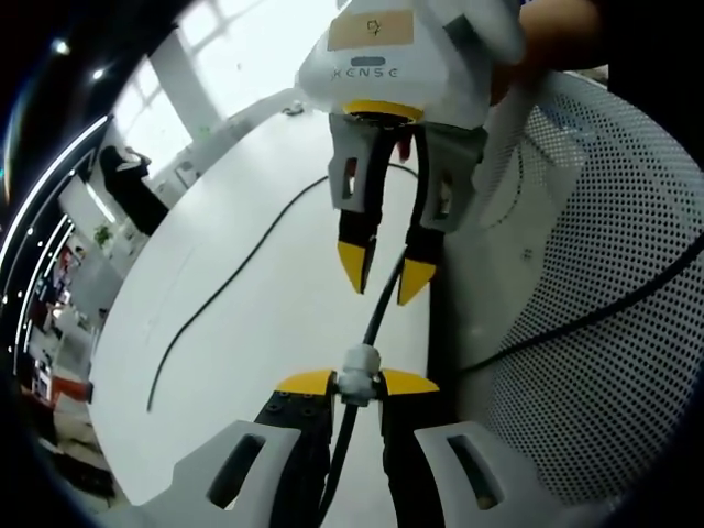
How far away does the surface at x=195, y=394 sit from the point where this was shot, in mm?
244 millimeters
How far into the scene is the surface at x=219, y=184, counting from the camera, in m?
0.765 meters
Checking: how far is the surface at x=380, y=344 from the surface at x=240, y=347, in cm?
19.0 centimeters
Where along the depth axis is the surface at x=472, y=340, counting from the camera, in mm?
200 millimeters
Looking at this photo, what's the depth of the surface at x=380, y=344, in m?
0.230 meters
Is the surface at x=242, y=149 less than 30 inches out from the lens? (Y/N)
N
